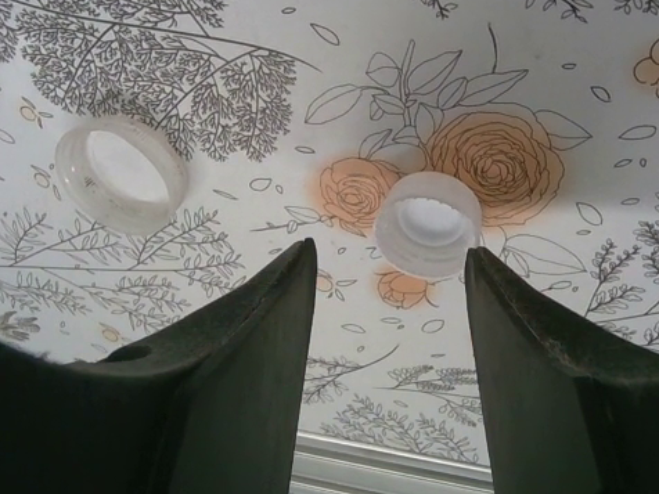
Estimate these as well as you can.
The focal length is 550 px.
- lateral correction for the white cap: Right
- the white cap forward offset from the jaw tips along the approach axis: 1 cm
